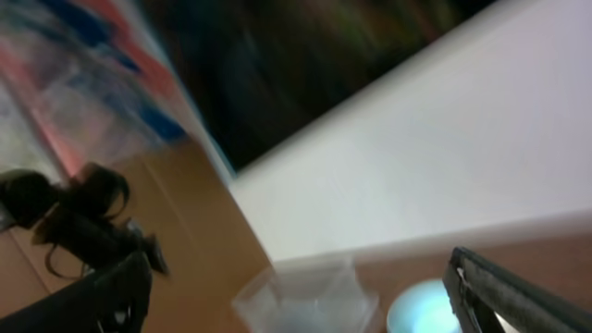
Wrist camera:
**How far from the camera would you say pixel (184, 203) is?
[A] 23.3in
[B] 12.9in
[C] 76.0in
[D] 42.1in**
[D] 42.1in

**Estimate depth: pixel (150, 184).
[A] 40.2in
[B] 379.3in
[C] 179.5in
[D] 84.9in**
[A] 40.2in

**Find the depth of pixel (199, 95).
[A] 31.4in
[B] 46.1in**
[B] 46.1in

